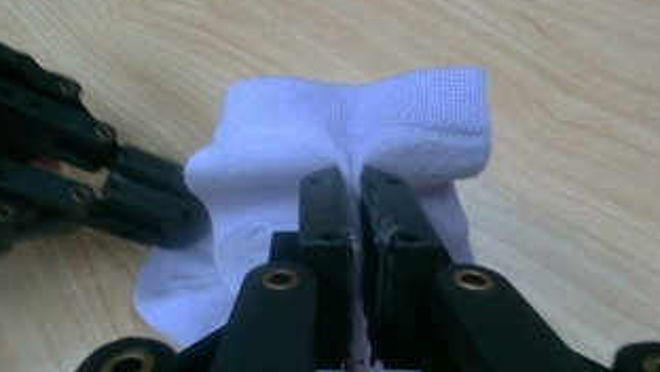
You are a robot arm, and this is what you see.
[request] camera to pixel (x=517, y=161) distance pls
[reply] 19.0 centimeters
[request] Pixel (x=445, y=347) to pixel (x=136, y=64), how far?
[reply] 24.4 centimeters
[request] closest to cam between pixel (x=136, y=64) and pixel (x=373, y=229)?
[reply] Pixel (x=373, y=229)
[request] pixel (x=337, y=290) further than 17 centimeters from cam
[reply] No
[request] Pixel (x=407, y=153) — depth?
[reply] 11.3 centimeters
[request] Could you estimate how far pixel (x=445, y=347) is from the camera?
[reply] 7.2 centimeters
